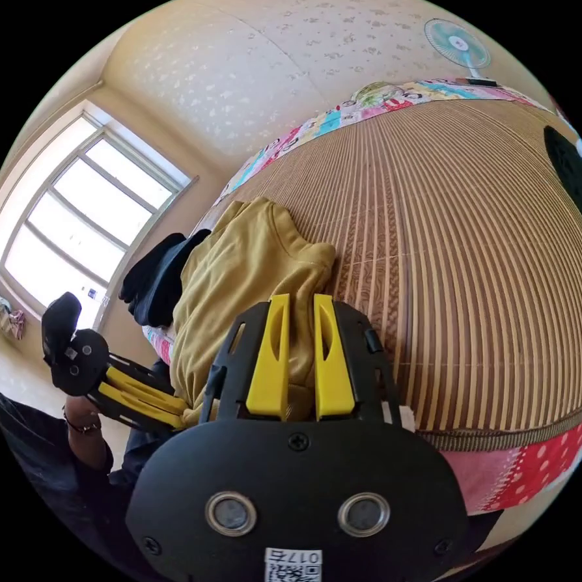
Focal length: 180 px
**Question:** Does the gap between the lens and the spot at column 157, row 189 exceed 30 inches?
**Answer:** yes

**Question:** Tell me the distance from the camera to the spot at column 316, row 235. [inches] Use a full sentence.
**Answer:** Relative to the camera, the spot at column 316, row 235 sits at a depth of 10.4 inches.

**Question:** From the camera's viewpoint, is the spot at column 355, row 382 closer in than the spot at column 344, row 283?
**Answer:** yes

